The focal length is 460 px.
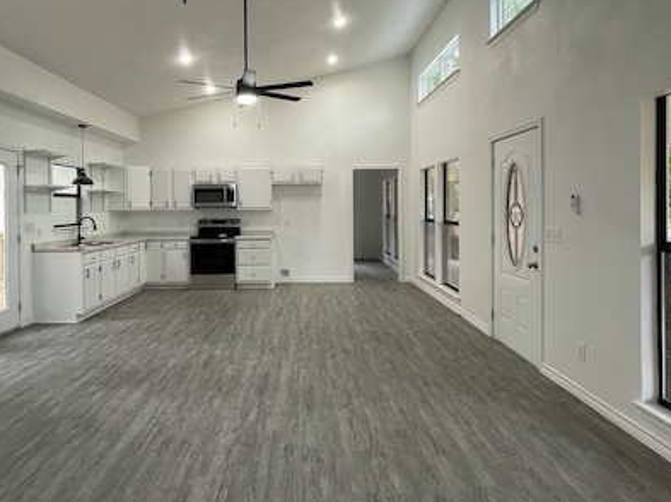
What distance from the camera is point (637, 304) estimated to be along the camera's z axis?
284cm

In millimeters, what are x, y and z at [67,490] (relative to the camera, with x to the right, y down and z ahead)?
(-1273, 1119, 2179)

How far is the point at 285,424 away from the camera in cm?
293

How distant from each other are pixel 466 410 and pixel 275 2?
4048mm

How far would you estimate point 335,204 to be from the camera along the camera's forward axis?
26.9 feet

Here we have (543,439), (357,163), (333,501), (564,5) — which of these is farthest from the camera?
(357,163)

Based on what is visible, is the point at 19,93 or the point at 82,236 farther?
the point at 82,236

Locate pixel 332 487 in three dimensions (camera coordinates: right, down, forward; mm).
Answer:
(-32, 1100, 2291)

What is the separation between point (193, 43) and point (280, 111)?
10.1 ft

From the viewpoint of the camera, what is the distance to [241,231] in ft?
26.2

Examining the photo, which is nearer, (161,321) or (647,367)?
(647,367)

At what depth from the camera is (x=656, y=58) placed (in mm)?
2567

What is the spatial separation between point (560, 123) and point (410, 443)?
2.47m

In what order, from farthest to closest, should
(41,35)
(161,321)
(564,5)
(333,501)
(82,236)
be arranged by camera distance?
(82,236) > (161,321) > (41,35) > (564,5) > (333,501)

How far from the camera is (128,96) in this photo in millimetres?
6474

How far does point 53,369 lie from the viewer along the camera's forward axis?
12.4ft

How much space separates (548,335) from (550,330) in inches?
2.1

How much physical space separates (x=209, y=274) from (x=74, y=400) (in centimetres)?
451

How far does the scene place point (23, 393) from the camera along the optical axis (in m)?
3.27

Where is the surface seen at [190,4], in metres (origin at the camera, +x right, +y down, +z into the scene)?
(-1.36, -2.31, 4.01)

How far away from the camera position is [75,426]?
282 centimetres

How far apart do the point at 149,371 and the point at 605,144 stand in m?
3.73

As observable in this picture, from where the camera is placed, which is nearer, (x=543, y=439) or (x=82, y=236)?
(x=543, y=439)
